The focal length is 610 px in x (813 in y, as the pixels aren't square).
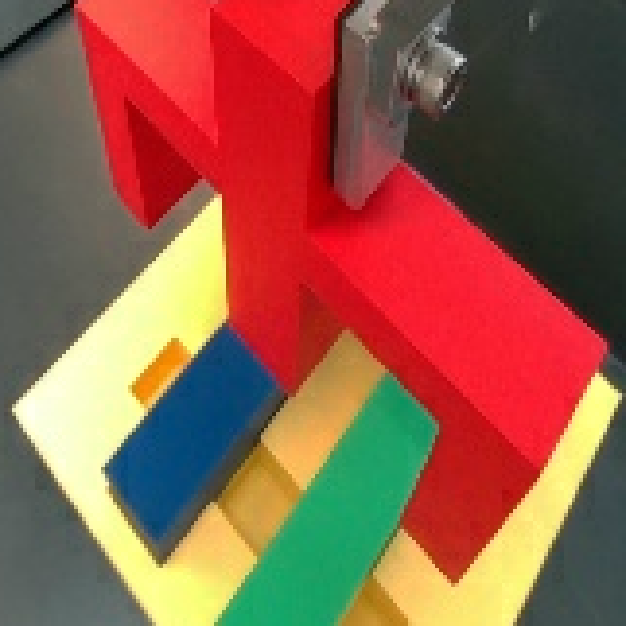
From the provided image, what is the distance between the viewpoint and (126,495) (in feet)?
0.878

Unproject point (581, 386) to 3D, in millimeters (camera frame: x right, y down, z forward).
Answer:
(57, 11, 134)

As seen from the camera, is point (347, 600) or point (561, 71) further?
point (561, 71)

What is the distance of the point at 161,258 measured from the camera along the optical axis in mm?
345

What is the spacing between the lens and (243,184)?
15.3cm

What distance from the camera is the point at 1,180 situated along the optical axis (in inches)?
16.37

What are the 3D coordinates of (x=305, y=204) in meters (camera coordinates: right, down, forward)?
(-0.002, -0.019, 0.137)

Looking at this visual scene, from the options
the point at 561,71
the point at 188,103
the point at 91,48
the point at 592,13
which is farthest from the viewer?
the point at 561,71

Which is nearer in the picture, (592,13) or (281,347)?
(281,347)

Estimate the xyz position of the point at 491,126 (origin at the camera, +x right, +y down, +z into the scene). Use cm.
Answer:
(12.1, -9.6, 41.4)

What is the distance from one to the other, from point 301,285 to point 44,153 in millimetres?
342

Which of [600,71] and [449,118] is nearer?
[600,71]

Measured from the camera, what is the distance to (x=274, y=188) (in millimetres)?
143

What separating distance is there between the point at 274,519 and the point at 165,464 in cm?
7.3

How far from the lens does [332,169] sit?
0.138 metres

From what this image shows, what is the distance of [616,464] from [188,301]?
27.1 cm

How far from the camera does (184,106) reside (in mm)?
159

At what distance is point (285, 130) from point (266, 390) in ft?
0.574

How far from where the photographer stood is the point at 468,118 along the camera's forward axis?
424mm

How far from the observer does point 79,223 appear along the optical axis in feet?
1.344

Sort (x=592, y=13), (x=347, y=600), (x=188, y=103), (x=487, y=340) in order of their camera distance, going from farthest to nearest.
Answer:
(x=592, y=13), (x=347, y=600), (x=188, y=103), (x=487, y=340)

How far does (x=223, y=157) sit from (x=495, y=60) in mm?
294

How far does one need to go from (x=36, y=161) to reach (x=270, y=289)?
326 millimetres
